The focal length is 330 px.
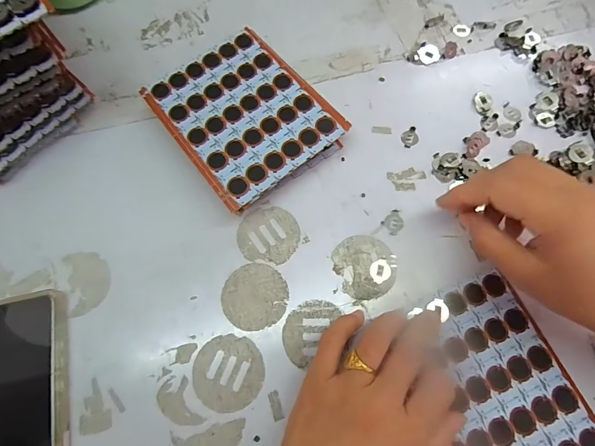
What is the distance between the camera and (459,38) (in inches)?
14.23

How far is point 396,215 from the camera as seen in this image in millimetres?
295

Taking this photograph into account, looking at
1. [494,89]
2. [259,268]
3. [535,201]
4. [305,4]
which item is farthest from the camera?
[305,4]

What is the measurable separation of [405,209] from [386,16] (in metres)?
0.235

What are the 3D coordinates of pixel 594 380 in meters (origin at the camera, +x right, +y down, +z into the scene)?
(0.226, 0.120, 0.253)

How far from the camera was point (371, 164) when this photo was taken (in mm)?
314

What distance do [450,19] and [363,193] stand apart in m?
0.236

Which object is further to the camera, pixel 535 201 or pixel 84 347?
pixel 84 347

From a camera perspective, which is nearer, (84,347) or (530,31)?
(84,347)

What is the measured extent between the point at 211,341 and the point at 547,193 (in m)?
0.252

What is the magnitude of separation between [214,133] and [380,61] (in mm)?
198

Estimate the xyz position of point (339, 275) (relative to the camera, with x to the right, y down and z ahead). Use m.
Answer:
(0.036, 0.044, 0.281)

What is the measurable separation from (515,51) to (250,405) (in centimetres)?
43.0

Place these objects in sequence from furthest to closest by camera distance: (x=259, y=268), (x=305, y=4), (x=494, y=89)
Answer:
(x=305, y=4) > (x=494, y=89) > (x=259, y=268)

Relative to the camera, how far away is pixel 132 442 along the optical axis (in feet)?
0.798

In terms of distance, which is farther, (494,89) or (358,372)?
(494,89)

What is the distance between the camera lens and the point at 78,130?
0.330 meters

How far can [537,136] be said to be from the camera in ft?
1.041

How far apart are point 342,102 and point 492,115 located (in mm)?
148

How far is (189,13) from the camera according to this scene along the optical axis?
0.382 m

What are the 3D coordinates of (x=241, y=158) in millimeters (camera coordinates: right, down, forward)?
(-47, -53, 276)

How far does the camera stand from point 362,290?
276 millimetres

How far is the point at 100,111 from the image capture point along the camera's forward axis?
339 millimetres
